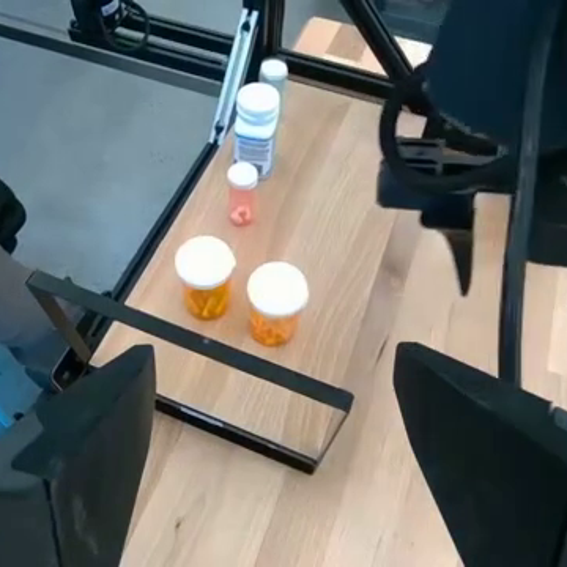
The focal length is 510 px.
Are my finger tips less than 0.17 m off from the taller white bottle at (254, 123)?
no
